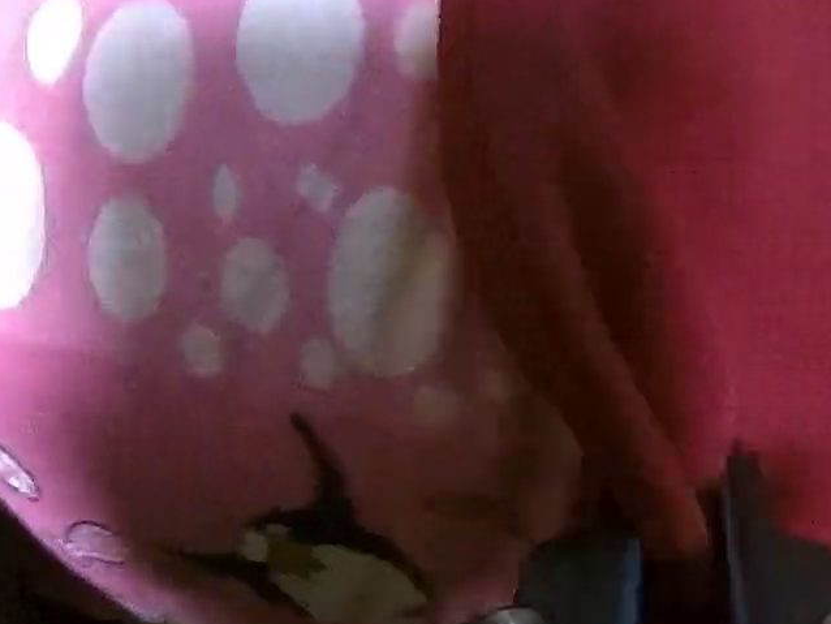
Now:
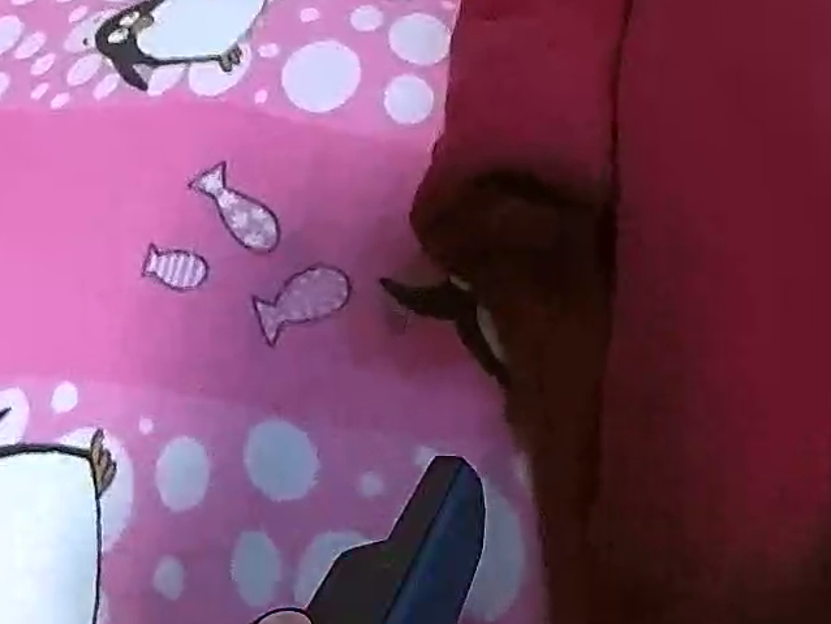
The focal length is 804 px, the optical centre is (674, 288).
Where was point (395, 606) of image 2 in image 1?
on the gripper
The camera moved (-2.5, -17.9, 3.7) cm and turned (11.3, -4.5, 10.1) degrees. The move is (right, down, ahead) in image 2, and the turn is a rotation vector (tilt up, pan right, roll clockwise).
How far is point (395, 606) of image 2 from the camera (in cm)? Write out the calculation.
In image 1: it moves with the camera, so can't triangulate
Depth ≈ 8.0 cm
